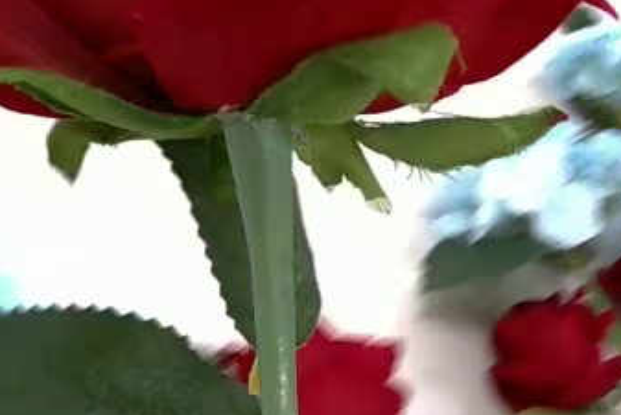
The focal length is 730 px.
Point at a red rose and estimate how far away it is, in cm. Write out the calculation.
Position in the image: (553, 353)
Edges: (547, 299), (571, 407)
Apparent size = sqrt((571 - 547)^2 + (407 - 299)^2) = 111 px
Physical size: about 6.0 cm
Depth = focal length * physical size / apparent size = 730 * 6.0 / 111 = 39.5 cm
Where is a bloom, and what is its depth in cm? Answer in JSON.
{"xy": [354, 393], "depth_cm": 31.1}
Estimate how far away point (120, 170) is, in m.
0.41
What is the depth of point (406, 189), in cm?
49.9
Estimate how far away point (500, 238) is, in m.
0.44
